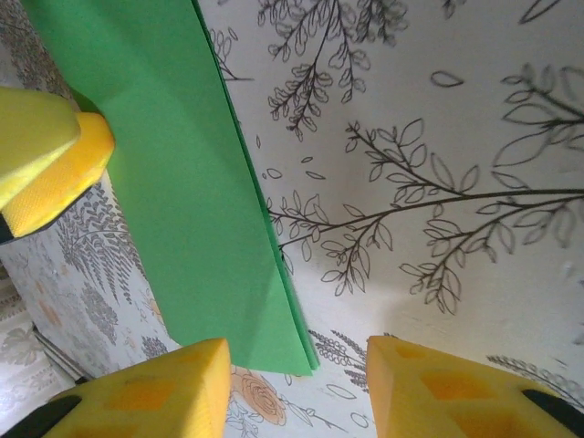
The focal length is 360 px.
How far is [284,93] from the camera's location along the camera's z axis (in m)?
0.087

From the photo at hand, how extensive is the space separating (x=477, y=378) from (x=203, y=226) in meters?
0.099

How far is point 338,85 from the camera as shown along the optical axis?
3.05 inches

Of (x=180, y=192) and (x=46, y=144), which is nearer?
(x=46, y=144)

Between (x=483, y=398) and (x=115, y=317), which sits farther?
(x=115, y=317)

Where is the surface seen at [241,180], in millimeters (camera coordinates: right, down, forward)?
(-16, -12, 109)

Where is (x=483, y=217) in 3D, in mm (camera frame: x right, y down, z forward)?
(37, 0, 69)

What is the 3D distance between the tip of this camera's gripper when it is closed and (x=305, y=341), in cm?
2.8

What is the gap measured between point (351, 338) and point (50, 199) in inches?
5.22

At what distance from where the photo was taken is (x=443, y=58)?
0.063 meters

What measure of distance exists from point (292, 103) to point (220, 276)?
7.7cm

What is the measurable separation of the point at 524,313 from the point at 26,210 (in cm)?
17.4

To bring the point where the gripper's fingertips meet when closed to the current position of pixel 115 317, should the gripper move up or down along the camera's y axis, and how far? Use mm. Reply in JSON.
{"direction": "down", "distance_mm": 35}

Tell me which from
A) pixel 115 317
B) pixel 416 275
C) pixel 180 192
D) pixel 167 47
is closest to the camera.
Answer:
pixel 416 275

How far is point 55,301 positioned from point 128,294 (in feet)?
0.733

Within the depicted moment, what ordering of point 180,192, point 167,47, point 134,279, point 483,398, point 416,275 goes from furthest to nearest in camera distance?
point 134,279
point 180,192
point 167,47
point 416,275
point 483,398

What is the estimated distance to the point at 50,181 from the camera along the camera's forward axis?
0.468 feet

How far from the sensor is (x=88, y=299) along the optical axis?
0.281 meters

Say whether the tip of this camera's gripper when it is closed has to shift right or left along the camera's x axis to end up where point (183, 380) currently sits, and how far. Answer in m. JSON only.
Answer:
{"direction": "left", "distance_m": 0.023}

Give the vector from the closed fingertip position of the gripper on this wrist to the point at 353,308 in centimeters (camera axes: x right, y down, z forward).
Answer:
(1.5, -1.0, 0.7)

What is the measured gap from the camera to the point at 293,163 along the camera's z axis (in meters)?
0.094

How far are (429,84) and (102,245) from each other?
0.674ft

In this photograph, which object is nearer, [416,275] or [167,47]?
[416,275]

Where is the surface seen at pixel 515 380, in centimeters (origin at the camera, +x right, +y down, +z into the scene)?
(4.1, 3.0, 6.6)

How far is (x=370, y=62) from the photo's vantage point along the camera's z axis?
0.233 ft

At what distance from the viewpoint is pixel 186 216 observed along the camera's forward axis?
0.137 metres

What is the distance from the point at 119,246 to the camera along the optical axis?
0.641ft
